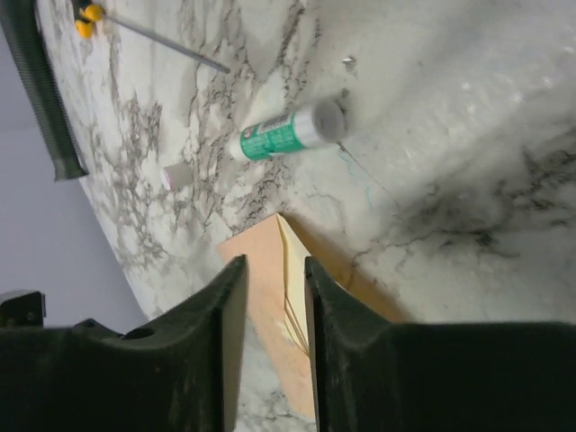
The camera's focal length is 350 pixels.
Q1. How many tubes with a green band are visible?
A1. One tube.

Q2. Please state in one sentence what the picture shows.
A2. The picture shows a dark gripper above a marble-patterned surface on which lie a white and green tube, a small pale cap and a tan, folded item resembling an envelope or notebook.

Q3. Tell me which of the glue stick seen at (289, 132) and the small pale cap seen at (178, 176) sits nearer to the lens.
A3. The glue stick.

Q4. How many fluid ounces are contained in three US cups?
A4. Three US cups contain 24 US fluid ounces.

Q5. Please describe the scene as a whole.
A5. A marble-patterned surface with grey veining fills most of the view, and the dark jaws of a gripper extend in from the bottom edge. A tan, folded, paper-like item lies beside the jaws, with a white and green tube and a small pale cylindrical piece beyond it. Towards the upper left are a thin rod with a yellow and black end and a long dark object near the edge of the surface.

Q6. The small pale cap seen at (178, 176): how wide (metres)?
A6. Roughly 0.027 m.

